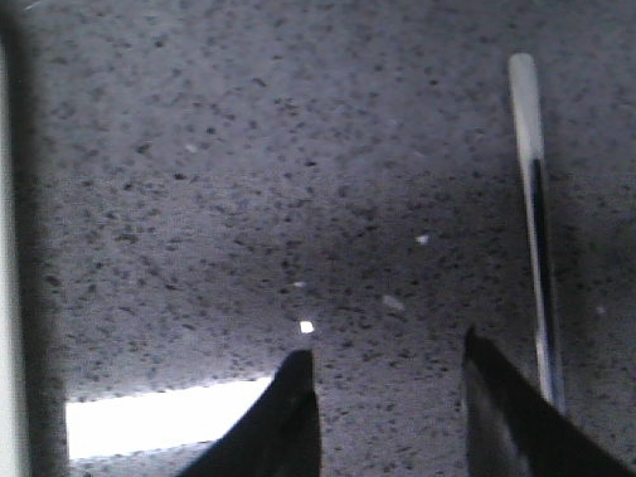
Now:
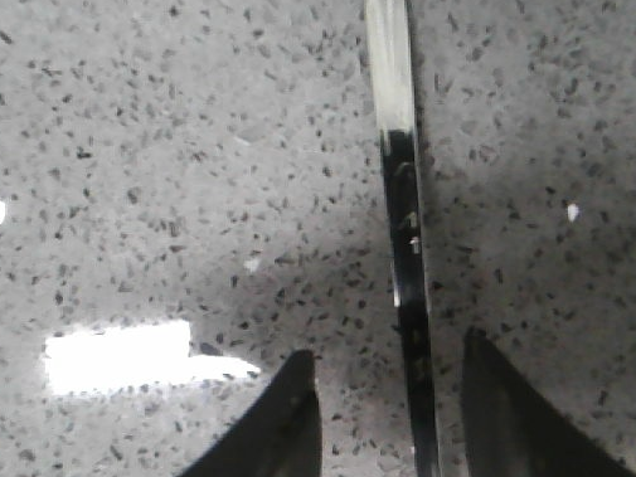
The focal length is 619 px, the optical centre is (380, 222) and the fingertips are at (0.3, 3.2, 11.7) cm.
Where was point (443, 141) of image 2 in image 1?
[556, 154]
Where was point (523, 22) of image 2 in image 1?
[608, 78]
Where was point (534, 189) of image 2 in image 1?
[616, 186]
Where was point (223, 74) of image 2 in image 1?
[410, 108]
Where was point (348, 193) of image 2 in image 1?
[490, 189]
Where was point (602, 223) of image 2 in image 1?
out of view
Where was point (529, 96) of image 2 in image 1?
[612, 125]
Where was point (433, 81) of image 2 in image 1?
[549, 115]
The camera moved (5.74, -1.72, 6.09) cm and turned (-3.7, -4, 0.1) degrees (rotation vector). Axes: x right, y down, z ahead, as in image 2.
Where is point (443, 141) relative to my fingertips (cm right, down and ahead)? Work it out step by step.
Same point in image 1: (556, 154)
Lens distortion: small
With the camera's turn undone = (556, 154) rotated by (3.7, 4, -0.1) degrees = (606, 111)
Parallax in x = 606 - 443 = 163 px
Pixels from centre = 606 - 380 = 226 px
Depth = (focal length · move right - pixels from centre · move ahead) / parallax = (619 · 5.74 - 226 · 6.09) / 163 = (3553.06 - 1376.34) / 163 = 2176.72 / 163 = 13.4 cm
Right of the camera = (x - centre x) · depth / focal length = (443 - 380) · 13.4 / 619 = 1.4 cm
Down from the camera = (y - centre y) · depth / focal length = (141 - 222) · 13.4 / 619 = -1.8 cm
Offset = (right, down, depth) - fingertips = (1.4, -1.8, 13.4) - (0.3, 3.2, 11.7) = (1.1, -5.0, 1.7) cm
Would closing now pinch that exact spot? no
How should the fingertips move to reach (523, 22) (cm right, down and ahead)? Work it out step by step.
Same point in image 1: (608, 78)
Lens distortion: small
With the camera's turn undone = (608, 78) rotated by (3.7, 4, -0.1) degrees = (663, 30)
Parallax in x = 663 - 523 = 140 px
Pixels from centre = 663 - 380 = 283 px
Depth = (focal length · move right - pixels from centre · move ahead) / parallax = (619 · 5.74 - 283 · 6.09) / 140 = (3553.06 - 1723.47) / 140 = 1829.59 / 140 = 13.1 cm
Right of the camera = (x - centre x) · depth / focal length = (523 - 380) · 13.1 / 619 = 3.0 cm
Down from the camera = (y - centre y) · depth / focal length = (22 - 222) · 13.1 / 619 = -4.2 cm
Offset = (right, down, depth) - fingertips = (3.0, -4.2, 13.1) - (0.3, 3.2, 11.7) = (2.7, -7.4, 1.4) cm
Would closing now pinch that exact spot? no
